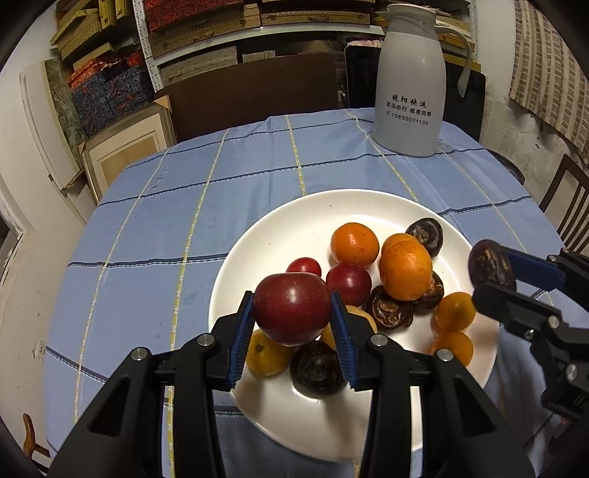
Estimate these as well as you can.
What's the z-distance of the spot at pixel (182, 254) from the camera?
(A) 51.3 cm
(B) 25.9 cm
B
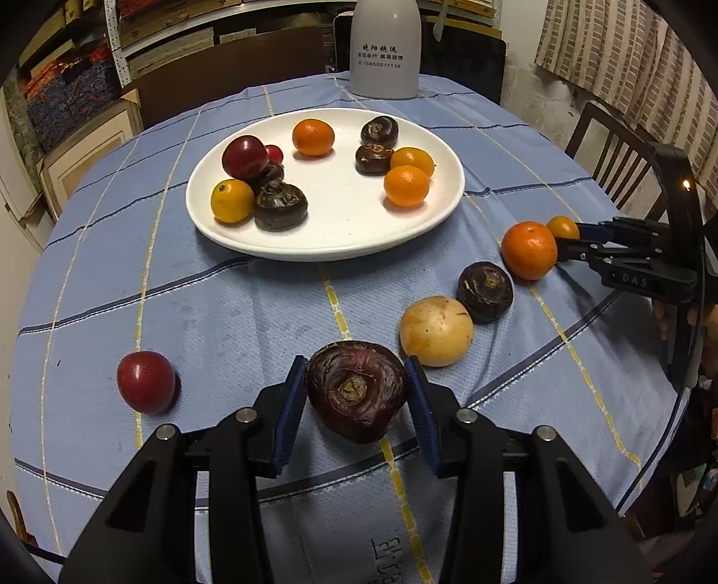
What's the z-distance of the spot at pixel (263, 493) from the camera?
(A) 22.7 cm
(B) 11.4 cm
B
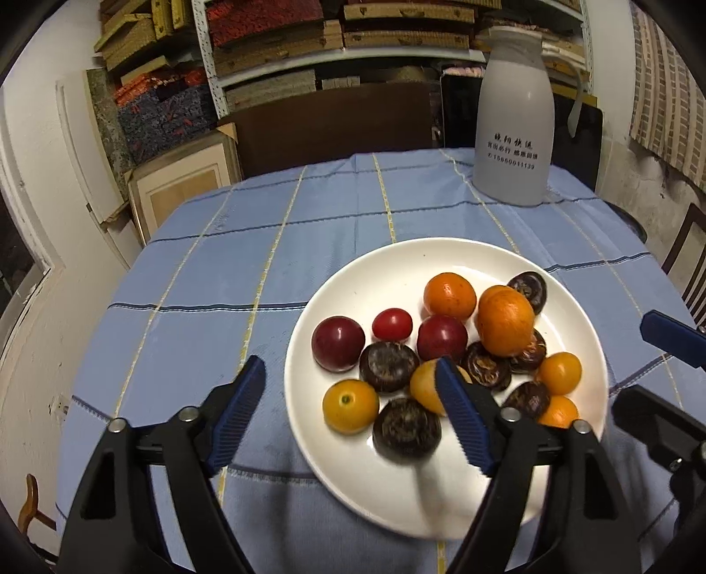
What's the z-distance of the spot at pixel (346, 230) from the camera?
(A) 23.0 cm
(B) 36.0 cm
B
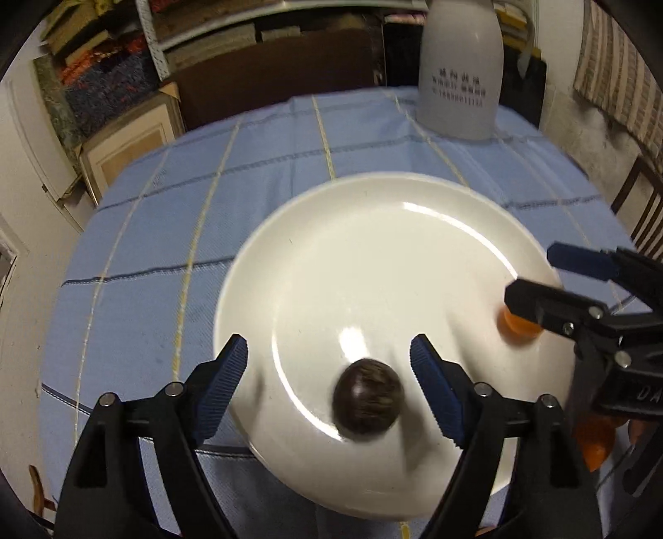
What's the z-distance of the spot at pixel (452, 392) from the camera?
(A) 4.7 cm
(B) 7.1 cm
B
